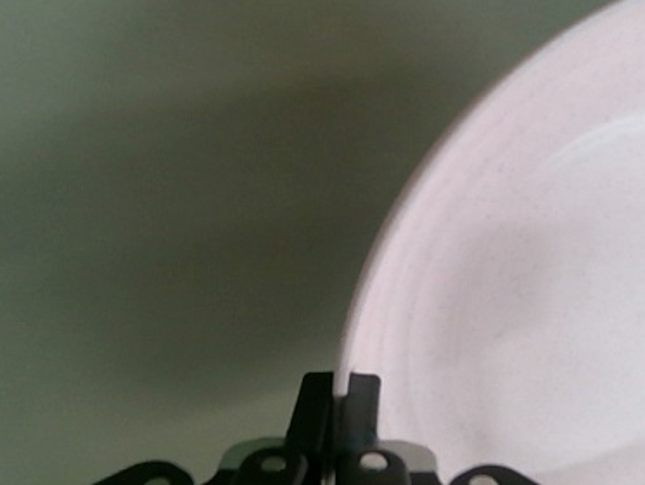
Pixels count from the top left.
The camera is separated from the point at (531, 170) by 16 centimetres.
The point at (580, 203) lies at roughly 17 centimetres from the camera.
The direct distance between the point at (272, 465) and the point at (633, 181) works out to 12 centimetres.
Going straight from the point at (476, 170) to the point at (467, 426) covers 7 centimetres.
